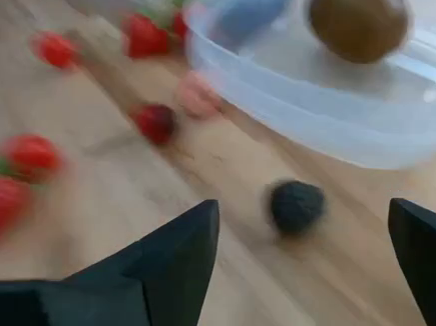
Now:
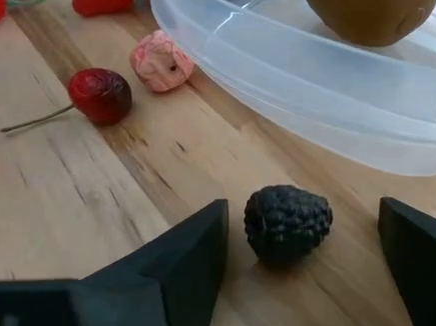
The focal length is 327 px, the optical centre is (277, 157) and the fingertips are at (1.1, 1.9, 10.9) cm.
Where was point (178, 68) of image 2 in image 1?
[211, 100]
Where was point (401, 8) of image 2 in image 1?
[383, 31]
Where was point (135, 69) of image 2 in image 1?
[178, 101]
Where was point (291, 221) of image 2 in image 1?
[297, 204]
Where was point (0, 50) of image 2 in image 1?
[73, 89]
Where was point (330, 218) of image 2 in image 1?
[326, 202]
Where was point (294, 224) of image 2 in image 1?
[300, 206]
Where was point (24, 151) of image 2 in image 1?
[103, 164]
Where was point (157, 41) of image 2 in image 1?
[192, 79]
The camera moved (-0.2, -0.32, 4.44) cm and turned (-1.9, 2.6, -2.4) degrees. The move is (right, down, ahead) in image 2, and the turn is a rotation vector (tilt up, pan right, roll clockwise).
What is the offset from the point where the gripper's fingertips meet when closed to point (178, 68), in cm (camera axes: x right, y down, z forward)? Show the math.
Same point in image 1: (211, 100)
Lens distortion: small
Corrected for the turn = (211, 100) rotated by (1.9, -2.6, 2.4) degrees = (198, 85)
Parallax in x = 198 - 178 = 20 px
Pixels from centre = 198 - 277 = -79 px
Depth = (focal length * move right - pixels from centre * move ahead) / parallax = (327 * (-0.2) - (-79) * 4.44) / 20 = (-65.4 - (-350.76)) / 20 = 285.36 / 20 = 14.3 cm
Right of the camera = (x - centre x) * depth / focal length = (178 - 277) * 14.3 / 327 = -4.3 cm
Down from the camera = (y - centre y) * depth / focal length = (68 - 157) * 14.3 / 327 = -3.9 cm
From the fingertips = (right, down, depth) - fingertips = (-4.3, -3.9, 14.3) - (1.1, 1.9, 10.9) = (-5.4, -5.8, 3.4) cm
Between the fingers? no
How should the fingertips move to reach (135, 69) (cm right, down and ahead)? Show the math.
Same point in image 1: (178, 101)
Lens distortion: small
Corrected for the turn = (178, 101) rotated by (1.9, -2.6, 2.4) degrees = (164, 84)
Parallax in x = 164 - 135 = 29 px
Pixels from centre = 164 - 277 = -113 px
Depth = (focal length * move right - pixels from centre * move ahead) / parallax = (327 * (-0.2) - (-113) * 4.44) / 29 = (-65.4 - (-501.72)) / 29 = 436.32 / 29 = 15.0 cm
Right of the camera = (x - centre x) * depth / focal length = (135 - 277) * 15.0 / 327 = -6.5 cm
Down from the camera = (y - centre y) * depth / focal length = (69 - 157) * 15.0 / 327 = -4.0 cm
From the fingertips = (right, down, depth) - fingertips = (-6.5, -4.0, 15.0) - (1.1, 1.9, 10.9) = (-7.6, -5.9, 4.1) cm
Between the fingers? no
